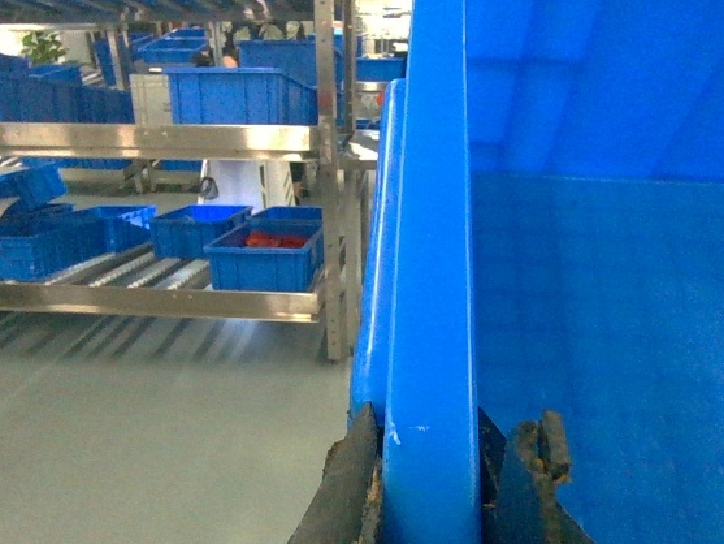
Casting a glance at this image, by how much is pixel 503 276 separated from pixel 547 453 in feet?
0.733

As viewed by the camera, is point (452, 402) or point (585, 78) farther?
point (585, 78)

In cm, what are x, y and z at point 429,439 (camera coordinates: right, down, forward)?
(1.0, 2.5, 7.9)

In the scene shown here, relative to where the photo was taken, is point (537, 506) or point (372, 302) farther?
point (372, 302)

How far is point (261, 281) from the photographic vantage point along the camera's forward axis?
1.784 meters

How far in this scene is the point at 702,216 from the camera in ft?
0.988

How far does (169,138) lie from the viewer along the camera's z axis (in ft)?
5.186

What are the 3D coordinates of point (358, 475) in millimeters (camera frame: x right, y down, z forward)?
(-1, 29, 75)

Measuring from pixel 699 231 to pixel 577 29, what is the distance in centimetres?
14.5

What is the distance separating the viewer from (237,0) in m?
2.144

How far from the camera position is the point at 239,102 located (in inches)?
60.74

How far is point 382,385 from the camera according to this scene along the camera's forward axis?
0.093 metres

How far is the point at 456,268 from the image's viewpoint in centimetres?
9.7

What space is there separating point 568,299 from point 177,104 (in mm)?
1509

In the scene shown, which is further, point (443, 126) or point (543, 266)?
point (543, 266)

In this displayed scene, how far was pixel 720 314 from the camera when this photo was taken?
0.273 metres

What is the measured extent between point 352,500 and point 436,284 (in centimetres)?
4.1

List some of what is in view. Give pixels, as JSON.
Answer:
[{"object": "steel shelf", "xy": [139, 298]}]
